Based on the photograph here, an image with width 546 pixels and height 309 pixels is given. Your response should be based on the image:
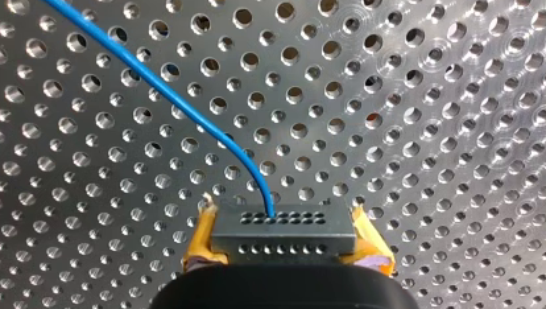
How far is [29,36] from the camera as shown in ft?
0.62

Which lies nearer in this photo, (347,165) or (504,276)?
(347,165)

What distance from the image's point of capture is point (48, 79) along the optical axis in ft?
0.66

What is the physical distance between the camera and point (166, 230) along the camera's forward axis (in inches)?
9.54

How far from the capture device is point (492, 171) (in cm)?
22.8

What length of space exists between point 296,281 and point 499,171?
19.7cm

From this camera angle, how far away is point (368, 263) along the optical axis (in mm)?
114

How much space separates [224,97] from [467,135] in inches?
5.22

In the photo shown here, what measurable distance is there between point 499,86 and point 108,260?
249 mm

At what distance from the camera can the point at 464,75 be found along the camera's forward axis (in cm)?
20.3

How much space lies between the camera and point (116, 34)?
194 millimetres

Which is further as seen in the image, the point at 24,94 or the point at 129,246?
the point at 129,246

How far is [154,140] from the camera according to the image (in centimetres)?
21.6

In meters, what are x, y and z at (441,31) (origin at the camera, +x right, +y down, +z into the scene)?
(0.081, -0.059, 0.193)

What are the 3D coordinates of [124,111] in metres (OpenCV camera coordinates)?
(-0.077, -0.022, 0.208)

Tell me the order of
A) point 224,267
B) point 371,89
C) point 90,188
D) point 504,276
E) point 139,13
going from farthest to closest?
point 504,276 → point 90,188 → point 371,89 → point 139,13 → point 224,267

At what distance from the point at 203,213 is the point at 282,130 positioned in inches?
3.63
